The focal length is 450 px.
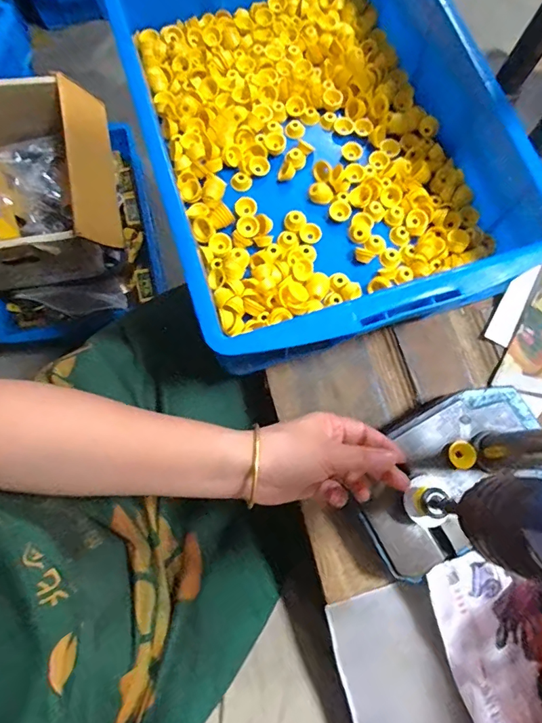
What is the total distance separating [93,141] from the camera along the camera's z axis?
35.02 inches

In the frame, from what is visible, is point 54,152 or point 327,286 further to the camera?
point 54,152

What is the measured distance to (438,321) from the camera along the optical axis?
507 mm

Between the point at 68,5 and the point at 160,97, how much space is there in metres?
0.98

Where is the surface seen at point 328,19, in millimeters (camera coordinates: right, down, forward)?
(75, -444, 560)

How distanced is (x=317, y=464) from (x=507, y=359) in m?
0.28

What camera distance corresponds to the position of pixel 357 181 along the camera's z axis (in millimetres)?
520

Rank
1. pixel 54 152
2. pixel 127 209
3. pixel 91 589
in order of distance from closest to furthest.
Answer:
1. pixel 91 589
2. pixel 54 152
3. pixel 127 209

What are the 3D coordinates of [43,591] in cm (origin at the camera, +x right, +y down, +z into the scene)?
(-14.7, 14.8, 31.1)

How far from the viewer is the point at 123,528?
394 mm

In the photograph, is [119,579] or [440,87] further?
[440,87]

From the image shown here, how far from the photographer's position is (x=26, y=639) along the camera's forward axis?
270 millimetres

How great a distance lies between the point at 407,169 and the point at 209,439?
0.39m

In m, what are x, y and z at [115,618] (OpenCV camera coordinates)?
(-0.116, 0.192, 0.361)

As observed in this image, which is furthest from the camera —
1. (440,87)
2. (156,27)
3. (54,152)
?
(54,152)

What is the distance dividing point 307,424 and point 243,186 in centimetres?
31.0

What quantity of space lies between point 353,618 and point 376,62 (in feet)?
2.07

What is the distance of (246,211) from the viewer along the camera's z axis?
1.676 ft

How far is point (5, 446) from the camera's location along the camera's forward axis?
30.9cm

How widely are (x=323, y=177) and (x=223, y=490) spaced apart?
14.61 inches

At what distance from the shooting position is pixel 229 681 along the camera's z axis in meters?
0.45

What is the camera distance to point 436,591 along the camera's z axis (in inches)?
16.01

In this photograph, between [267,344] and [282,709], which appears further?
[282,709]
